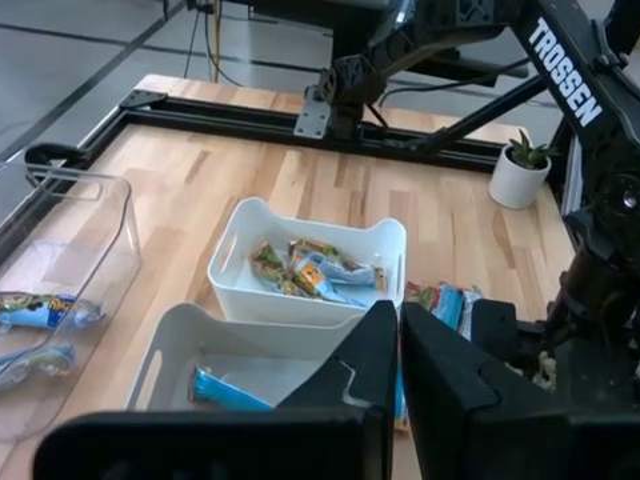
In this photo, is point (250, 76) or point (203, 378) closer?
point (203, 378)

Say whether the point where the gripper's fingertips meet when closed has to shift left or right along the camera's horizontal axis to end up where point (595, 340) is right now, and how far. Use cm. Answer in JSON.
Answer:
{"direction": "right", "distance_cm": 19.9}

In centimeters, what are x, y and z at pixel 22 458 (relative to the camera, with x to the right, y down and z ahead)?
(-24.8, 18.3, 38.0)

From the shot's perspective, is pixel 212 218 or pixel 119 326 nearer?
pixel 119 326

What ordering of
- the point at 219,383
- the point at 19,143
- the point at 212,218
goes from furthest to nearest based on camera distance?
the point at 19,143 > the point at 212,218 > the point at 219,383

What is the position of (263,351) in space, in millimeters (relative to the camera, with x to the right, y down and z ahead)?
(-55, 111, 435)

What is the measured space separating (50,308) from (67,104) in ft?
7.795

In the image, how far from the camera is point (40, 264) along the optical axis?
528 millimetres

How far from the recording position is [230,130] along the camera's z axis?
0.736m

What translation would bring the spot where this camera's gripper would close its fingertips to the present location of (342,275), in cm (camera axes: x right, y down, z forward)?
(0.7, 2.2, 40.2)

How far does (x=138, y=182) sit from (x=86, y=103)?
215.4 centimetres

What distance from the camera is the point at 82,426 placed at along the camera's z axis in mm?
36

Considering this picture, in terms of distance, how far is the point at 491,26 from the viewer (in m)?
0.363

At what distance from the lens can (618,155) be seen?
271 mm

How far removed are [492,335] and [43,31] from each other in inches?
141.49

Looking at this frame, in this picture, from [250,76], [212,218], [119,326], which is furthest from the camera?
[250,76]

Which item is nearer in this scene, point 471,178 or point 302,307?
point 302,307

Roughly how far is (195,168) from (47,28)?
3.139m

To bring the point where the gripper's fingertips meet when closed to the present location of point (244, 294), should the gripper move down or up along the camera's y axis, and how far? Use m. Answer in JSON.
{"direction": "down", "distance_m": 0.031}

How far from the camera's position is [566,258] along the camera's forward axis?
1.901ft

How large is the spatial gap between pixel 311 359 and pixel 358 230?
6.48 inches

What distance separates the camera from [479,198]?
2.180 feet

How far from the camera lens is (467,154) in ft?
2.436

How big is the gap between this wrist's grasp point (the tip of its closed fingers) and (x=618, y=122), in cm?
26.1

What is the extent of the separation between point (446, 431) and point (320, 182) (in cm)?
61.5

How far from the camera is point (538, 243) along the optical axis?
599 mm

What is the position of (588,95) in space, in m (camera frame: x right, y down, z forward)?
(0.190, -0.103, 0.289)
